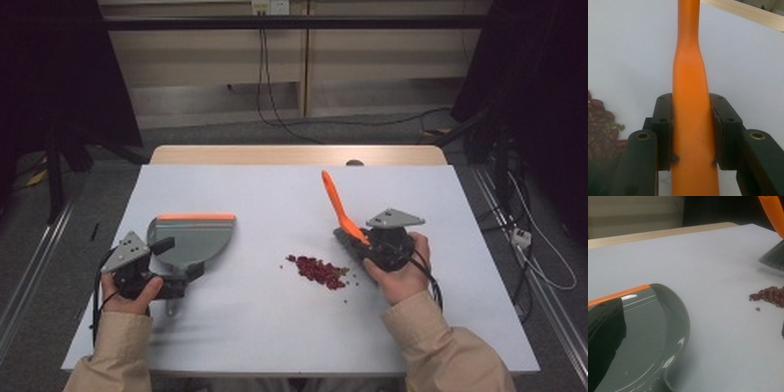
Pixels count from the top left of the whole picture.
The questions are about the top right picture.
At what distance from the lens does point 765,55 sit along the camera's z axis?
264mm

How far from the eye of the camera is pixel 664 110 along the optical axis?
8.4 cm

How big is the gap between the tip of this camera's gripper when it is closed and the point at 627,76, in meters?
0.128

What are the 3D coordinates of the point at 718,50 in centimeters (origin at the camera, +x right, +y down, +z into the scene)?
(4.6, -6.9, 26.0)

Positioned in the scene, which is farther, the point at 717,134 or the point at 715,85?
the point at 715,85

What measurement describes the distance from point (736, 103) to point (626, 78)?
0.132 meters

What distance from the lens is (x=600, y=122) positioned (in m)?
0.172

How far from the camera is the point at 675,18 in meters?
0.300

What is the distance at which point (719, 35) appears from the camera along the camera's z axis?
0.283m

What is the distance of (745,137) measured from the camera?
0.070 metres

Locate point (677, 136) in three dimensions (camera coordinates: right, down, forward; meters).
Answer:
(-0.004, 0.018, 0.082)

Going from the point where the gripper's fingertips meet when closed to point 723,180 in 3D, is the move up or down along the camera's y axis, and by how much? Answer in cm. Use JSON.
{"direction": "down", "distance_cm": 6.5}

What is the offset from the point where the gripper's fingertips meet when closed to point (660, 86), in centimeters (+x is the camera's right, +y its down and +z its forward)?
(-3.2, -1.9, 9.5)

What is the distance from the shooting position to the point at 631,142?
0.215 feet

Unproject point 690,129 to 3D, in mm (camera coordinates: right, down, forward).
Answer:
(2, 15, 83)

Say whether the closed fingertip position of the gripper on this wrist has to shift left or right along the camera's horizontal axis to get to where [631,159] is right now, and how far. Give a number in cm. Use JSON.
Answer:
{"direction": "left", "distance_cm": 1.9}

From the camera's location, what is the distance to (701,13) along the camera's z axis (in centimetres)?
31.8

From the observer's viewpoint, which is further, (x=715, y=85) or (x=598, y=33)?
(x=598, y=33)

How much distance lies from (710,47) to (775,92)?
0.352 feet

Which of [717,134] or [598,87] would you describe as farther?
[598,87]

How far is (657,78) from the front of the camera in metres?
0.216

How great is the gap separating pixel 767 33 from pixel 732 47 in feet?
0.253

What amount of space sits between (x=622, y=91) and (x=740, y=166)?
0.161 m

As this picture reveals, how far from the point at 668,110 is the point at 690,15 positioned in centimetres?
5.1

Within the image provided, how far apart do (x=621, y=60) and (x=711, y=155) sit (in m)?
0.192

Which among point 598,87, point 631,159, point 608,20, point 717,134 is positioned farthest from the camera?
point 608,20

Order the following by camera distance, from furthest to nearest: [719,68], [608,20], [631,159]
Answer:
[608,20]
[719,68]
[631,159]
